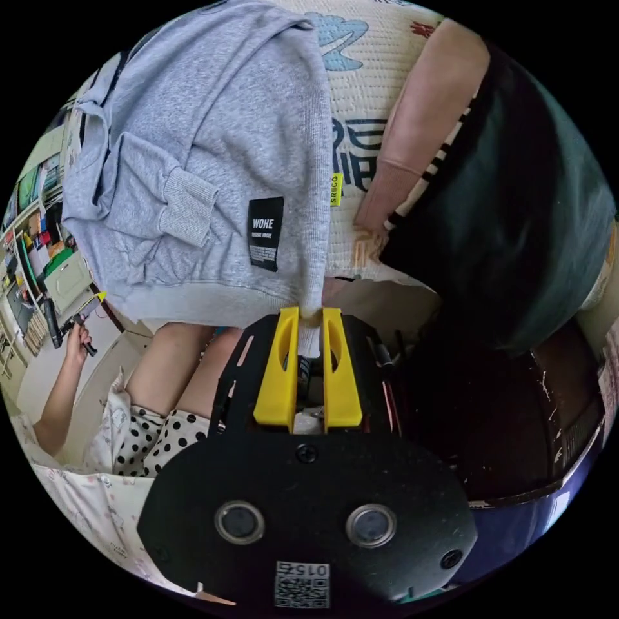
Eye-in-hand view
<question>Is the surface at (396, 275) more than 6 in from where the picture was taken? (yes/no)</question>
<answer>Yes</answer>
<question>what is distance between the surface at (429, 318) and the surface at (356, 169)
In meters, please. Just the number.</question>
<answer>0.972</answer>
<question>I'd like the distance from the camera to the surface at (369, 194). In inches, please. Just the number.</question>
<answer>6.9</answer>
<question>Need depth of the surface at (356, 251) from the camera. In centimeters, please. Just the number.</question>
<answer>24.0</answer>
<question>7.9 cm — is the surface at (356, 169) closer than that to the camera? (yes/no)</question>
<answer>No</answer>
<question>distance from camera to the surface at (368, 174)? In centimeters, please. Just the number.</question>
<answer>16.4</answer>
